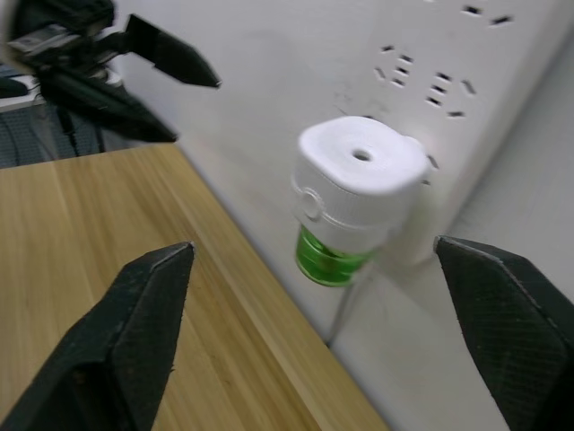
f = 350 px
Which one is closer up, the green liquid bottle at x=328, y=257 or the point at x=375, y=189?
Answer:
the point at x=375, y=189
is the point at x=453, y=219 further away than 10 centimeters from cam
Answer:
yes
